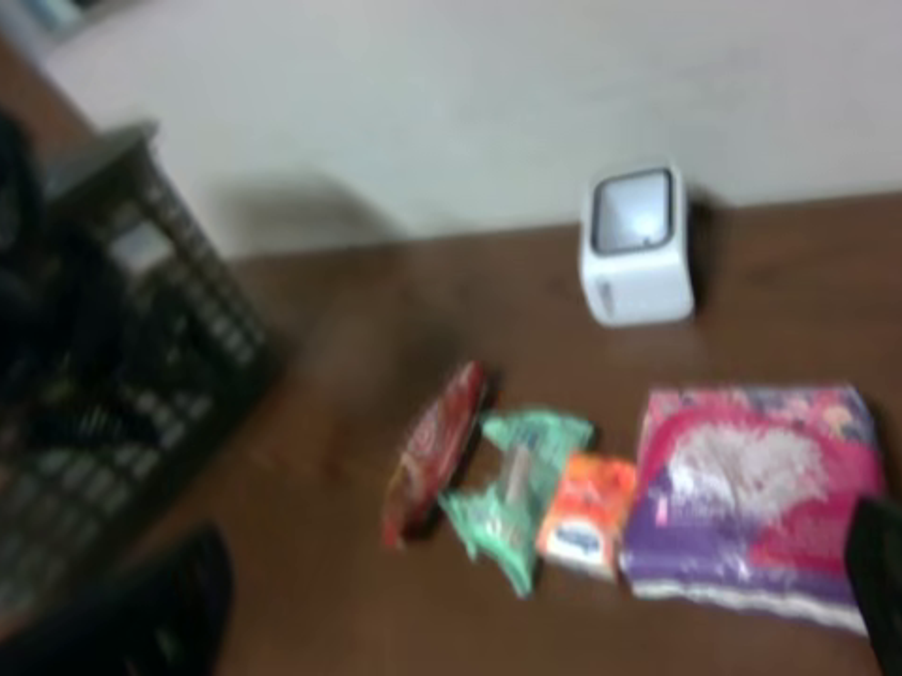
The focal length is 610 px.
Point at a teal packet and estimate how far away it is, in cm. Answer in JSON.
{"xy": [497, 515], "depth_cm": 38.9}
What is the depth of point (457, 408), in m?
0.49
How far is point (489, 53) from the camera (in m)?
0.56
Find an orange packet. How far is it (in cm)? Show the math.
Position in the image: (596, 487)
Opposite edges: (573, 565), (599, 458)
Size in the image = √((599 − 573)² + (565 − 458)²) = 110 px
True size ≈ 7.1 cm
Distance = focal length × true size ÷ size in the image = 610 × 7.1 ÷ 110 = 39.4 cm
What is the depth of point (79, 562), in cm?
52.6
